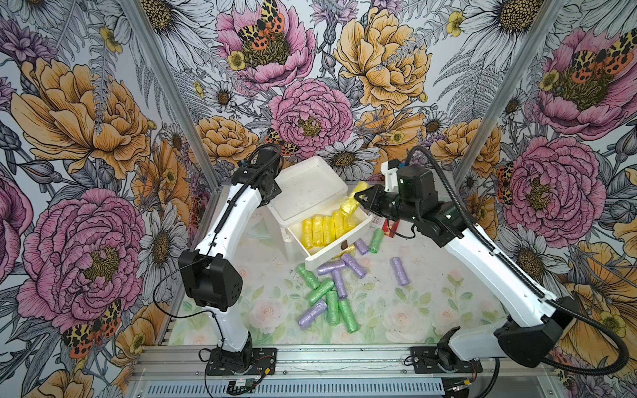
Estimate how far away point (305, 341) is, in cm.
79.6
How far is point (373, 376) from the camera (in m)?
0.737
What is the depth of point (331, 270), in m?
0.922
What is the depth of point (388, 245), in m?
1.014
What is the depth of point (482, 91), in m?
0.937
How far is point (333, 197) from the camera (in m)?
0.849
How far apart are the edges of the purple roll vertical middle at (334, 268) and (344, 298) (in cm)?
10.9
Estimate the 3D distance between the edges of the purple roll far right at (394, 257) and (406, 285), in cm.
10.8
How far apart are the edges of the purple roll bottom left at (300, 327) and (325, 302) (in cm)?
10.7
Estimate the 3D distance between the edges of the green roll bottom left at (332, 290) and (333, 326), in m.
0.111
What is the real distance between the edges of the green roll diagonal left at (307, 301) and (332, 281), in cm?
10.6
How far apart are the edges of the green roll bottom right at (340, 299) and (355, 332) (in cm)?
10.9
